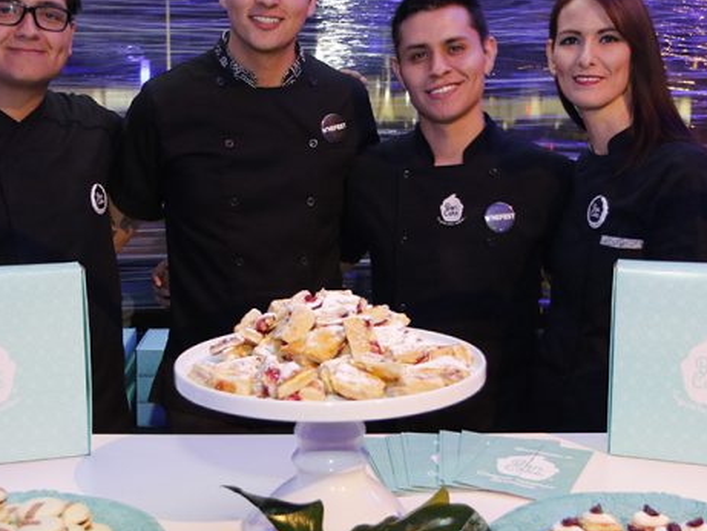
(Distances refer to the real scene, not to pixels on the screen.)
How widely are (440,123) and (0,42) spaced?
1.02 metres

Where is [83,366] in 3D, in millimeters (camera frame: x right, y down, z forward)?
(-420, 156, 1517)

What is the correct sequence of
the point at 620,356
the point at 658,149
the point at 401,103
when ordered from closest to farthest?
the point at 620,356 < the point at 658,149 < the point at 401,103

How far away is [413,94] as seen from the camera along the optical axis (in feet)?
7.73

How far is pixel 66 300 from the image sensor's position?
1.50m

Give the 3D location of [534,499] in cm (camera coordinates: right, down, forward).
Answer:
(25, 32, 136)

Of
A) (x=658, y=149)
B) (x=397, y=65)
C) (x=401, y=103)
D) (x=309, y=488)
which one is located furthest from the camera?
(x=401, y=103)

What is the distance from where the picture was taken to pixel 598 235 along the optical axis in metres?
2.09

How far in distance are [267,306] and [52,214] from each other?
1.80 feet

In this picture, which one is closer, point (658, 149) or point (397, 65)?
point (658, 149)

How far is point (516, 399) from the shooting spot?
230 centimetres

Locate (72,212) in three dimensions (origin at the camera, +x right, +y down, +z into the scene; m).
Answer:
(-0.65, -0.12, 2.25)

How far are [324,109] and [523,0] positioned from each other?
1.16 m

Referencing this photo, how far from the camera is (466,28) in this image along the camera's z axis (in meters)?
2.29

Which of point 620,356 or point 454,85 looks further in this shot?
point 454,85

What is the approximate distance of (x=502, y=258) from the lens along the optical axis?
227cm

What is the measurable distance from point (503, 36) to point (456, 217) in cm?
126

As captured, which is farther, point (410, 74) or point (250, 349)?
point (410, 74)

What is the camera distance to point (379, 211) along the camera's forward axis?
2.38m

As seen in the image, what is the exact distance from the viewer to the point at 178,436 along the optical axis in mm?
1642

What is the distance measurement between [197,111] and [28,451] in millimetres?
1136

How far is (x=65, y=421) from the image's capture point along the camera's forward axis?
1.52m

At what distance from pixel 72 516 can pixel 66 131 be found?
136 centimetres
